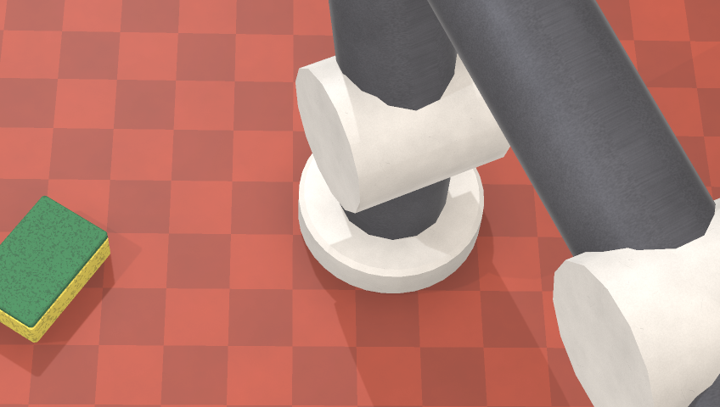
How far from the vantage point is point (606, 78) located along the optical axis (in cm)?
91.8

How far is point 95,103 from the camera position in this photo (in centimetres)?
134.2

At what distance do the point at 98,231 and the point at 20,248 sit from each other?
5.9cm

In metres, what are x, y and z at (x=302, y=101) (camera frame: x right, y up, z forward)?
(-0.041, 0.073, 1.189)

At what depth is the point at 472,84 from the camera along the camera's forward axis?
1137 millimetres

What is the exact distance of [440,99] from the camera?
3.709ft

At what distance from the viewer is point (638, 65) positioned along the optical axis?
1.389 metres

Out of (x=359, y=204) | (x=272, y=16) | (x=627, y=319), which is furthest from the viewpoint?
(x=272, y=16)

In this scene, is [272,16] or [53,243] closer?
[53,243]

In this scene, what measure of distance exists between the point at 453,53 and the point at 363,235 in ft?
0.617

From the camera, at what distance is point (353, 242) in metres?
1.250

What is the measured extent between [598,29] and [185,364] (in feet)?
1.484

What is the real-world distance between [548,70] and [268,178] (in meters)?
0.438

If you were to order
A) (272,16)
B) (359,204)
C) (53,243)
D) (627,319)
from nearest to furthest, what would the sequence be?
(627,319) < (359,204) < (53,243) < (272,16)

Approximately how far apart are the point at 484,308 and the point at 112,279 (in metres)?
0.284

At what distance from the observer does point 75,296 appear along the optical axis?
1254 mm

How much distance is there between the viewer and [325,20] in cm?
139.6

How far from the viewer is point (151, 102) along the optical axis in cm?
134.6

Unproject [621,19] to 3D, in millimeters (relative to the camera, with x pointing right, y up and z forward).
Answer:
(222, 156, 1412)

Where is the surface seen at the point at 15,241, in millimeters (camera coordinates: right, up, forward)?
(-256, -28, 1239)

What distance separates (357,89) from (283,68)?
256mm

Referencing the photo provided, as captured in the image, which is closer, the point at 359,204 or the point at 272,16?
the point at 359,204

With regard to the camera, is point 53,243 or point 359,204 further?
point 53,243
